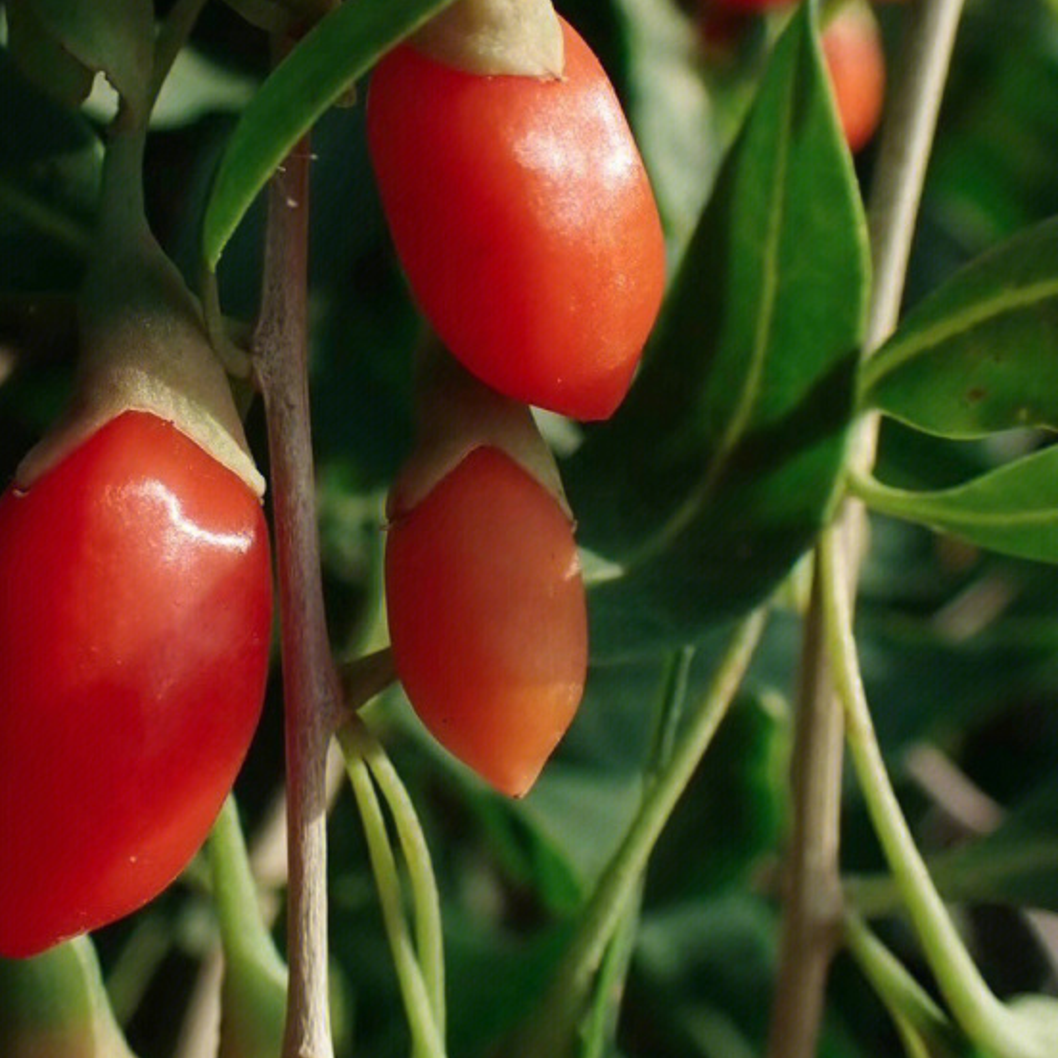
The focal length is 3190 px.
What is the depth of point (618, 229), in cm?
9.1
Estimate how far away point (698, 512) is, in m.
0.110
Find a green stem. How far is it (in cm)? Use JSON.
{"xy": [633, 863], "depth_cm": 11.1}
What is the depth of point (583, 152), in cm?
9.1
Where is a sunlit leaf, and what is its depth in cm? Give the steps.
Pixel: (738, 380)
Opposite edges: (652, 650), (811, 4)
Size in the image = sqrt((811 - 652)**2 + (650 - 4)**2) = 665 px
Real size ~ 2.2 cm
Distance from the camera = focal length * real size / size in the image = 3190 * 2.2 / 665 = 10.6 cm
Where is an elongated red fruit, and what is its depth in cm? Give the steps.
Pixel: (98, 685)
Opposite edges: (16, 955), (171, 426)
Size in the image = sqrt((171 - 16)**2 + (955 - 426)**2) = 551 px
Real size ~ 1.6 cm
Distance from the camera = focal length * real size / size in the image = 3190 * 1.6 / 551 = 9.3 cm
